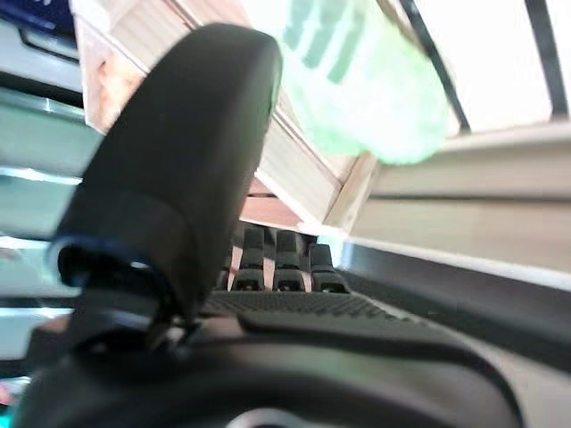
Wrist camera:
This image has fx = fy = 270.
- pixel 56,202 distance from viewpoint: 1.379 m.
